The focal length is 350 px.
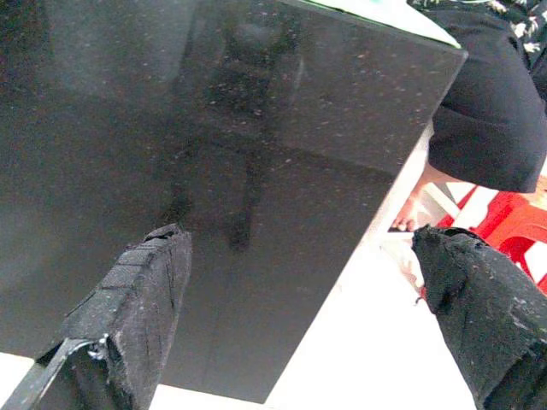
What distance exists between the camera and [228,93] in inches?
12.68

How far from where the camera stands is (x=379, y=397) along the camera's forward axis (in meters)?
0.86

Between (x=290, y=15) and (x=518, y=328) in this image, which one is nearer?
(x=518, y=328)

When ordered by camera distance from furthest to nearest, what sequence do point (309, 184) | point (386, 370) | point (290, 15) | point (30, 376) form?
point (386, 370) > point (309, 184) > point (290, 15) > point (30, 376)

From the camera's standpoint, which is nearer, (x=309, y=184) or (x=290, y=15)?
(x=290, y=15)

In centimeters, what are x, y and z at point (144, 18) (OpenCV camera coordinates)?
(-10.7, -15.3, 28.9)

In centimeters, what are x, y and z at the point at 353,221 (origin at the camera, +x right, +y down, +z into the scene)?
(9.3, 2.2, 40.8)

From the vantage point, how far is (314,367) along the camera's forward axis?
88.1 cm

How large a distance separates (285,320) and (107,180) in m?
0.33

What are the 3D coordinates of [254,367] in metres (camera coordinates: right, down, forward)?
(-0.035, 0.304, 0.641)

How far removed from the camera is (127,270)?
0.08 metres

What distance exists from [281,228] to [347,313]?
71.1 centimetres

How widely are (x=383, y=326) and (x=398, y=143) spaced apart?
2.723 ft

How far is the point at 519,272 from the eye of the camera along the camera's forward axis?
0.247 feet

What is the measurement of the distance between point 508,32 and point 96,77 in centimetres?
75.2

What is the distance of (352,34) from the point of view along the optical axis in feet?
0.93

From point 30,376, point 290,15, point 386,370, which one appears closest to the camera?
point 30,376

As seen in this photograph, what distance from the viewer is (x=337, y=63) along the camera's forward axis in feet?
0.98

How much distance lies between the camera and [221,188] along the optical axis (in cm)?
38.9

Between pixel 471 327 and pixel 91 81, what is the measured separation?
356mm

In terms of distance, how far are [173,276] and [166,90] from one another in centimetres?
27.4

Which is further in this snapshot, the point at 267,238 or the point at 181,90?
the point at 267,238

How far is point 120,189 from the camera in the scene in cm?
39.9
